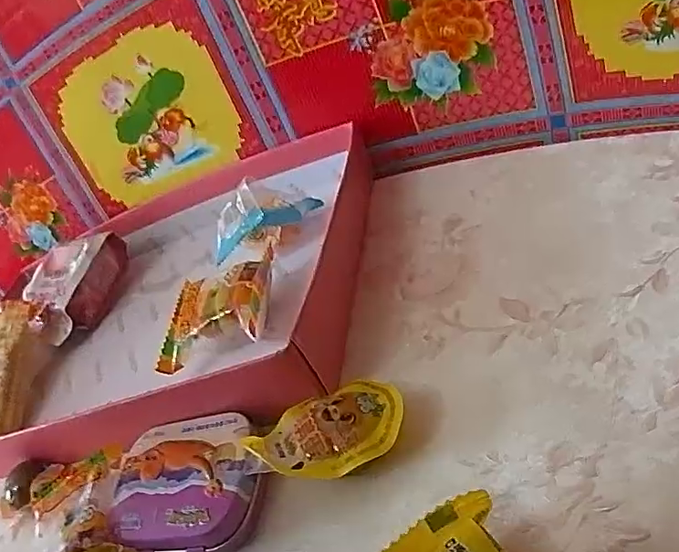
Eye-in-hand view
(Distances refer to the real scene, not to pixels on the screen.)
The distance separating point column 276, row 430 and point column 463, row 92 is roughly 0.197 metres.
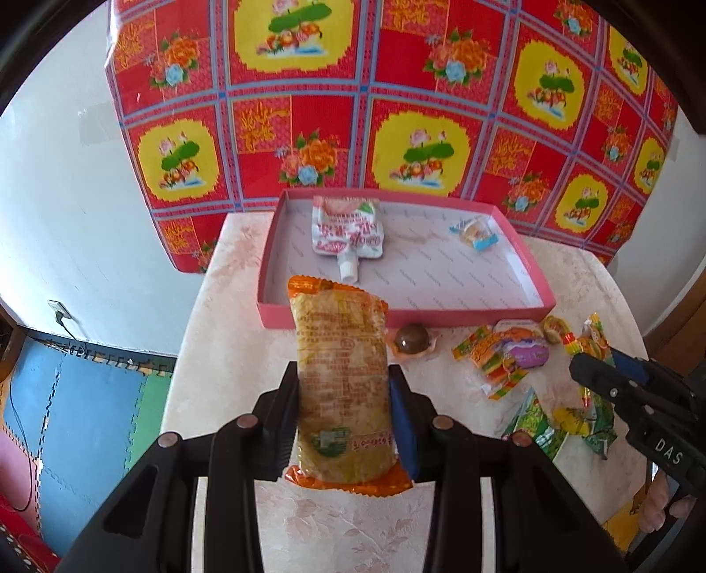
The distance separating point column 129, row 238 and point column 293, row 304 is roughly 0.399 metres.
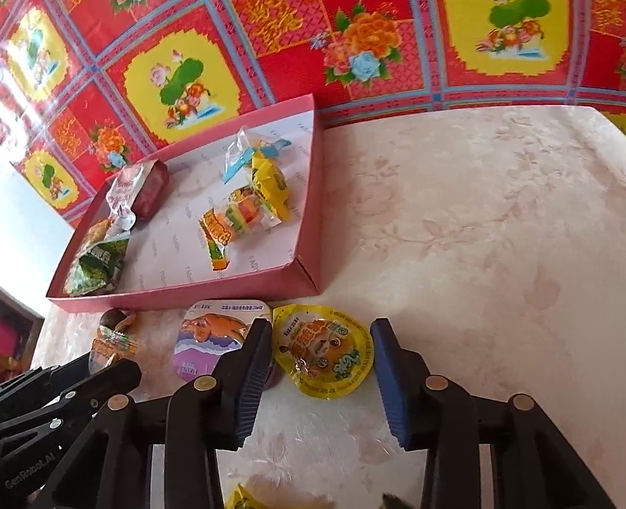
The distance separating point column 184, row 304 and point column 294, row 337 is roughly 0.085 metres.
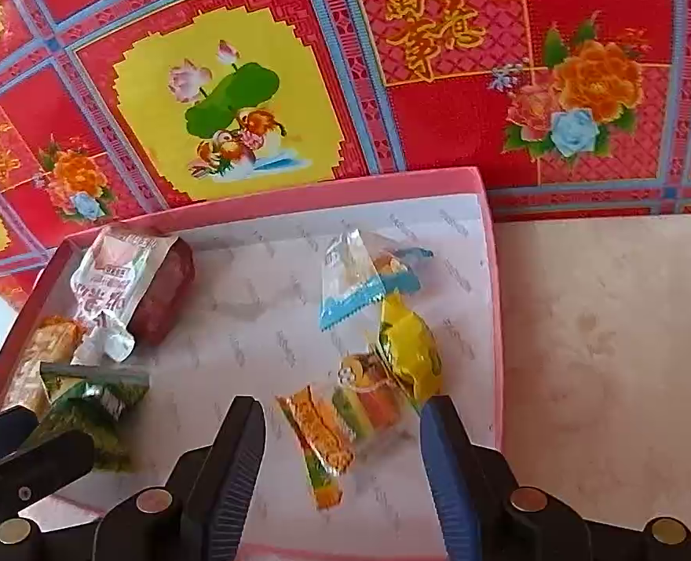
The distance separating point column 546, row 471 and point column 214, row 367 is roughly 0.156 metres.
